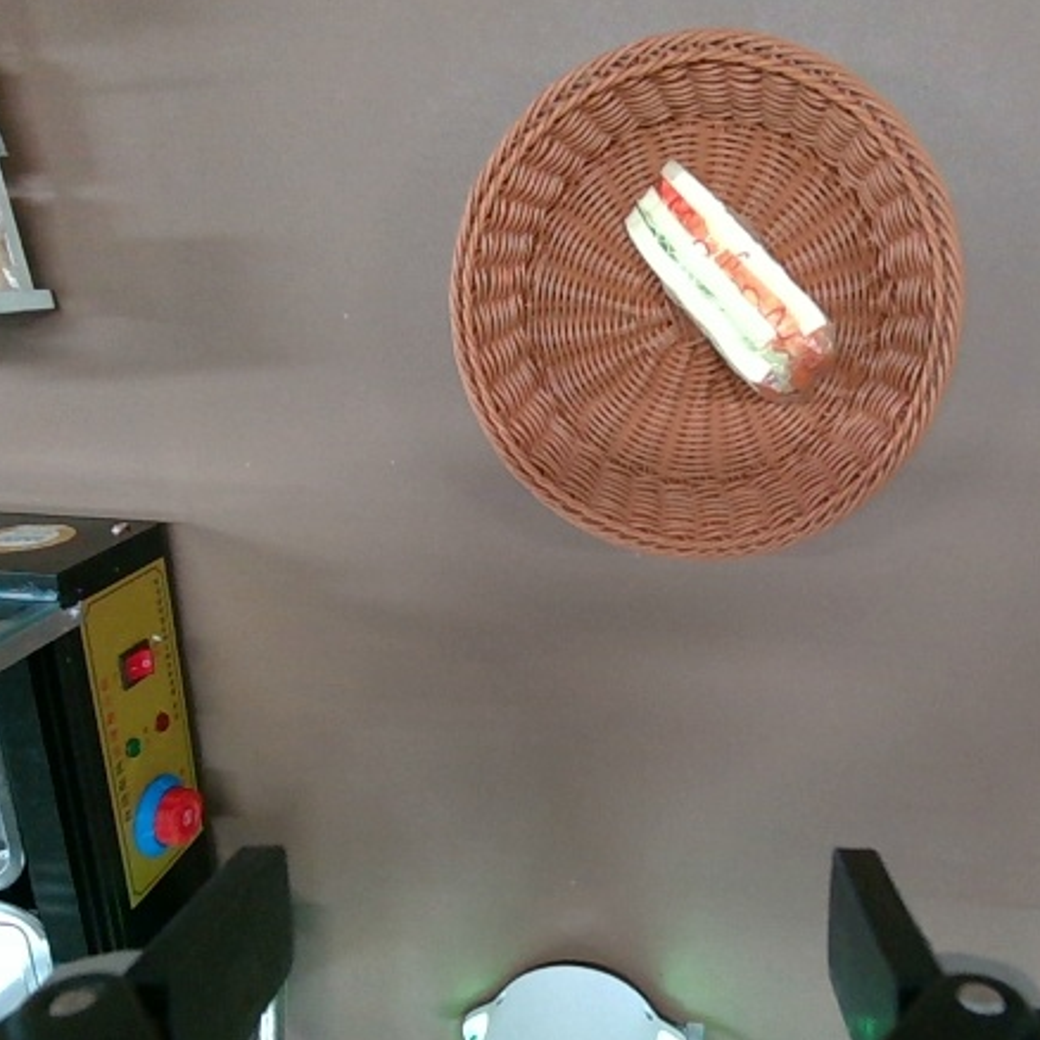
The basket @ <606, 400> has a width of 29 centimeters.
